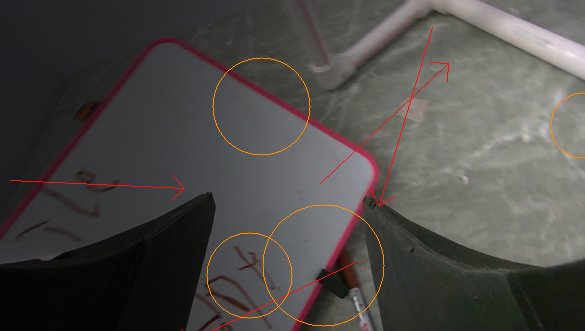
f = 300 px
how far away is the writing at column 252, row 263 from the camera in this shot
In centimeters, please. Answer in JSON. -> {"answer_cm": 28.5}
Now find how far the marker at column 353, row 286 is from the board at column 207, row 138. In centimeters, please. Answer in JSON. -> {"answer_cm": 20.9}
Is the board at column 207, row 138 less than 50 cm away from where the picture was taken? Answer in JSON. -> {"answer": true}
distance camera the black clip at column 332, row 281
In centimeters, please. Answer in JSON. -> {"answer_cm": 28.3}
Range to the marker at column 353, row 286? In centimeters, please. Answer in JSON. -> {"answer_cm": 29.8}
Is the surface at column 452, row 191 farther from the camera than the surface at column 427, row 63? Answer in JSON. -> {"answer": false}
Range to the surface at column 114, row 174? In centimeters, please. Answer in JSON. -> {"answer_cm": 28.6}
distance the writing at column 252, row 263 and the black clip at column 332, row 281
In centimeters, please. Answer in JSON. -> {"answer_cm": 7.9}
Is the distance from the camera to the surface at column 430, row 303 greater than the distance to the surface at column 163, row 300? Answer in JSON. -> {"answer": false}
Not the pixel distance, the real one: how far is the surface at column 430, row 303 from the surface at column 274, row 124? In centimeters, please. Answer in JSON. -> {"answer_cm": 25.8}
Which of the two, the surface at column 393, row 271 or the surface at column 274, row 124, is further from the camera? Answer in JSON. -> {"answer": "surface at column 274, row 124"}
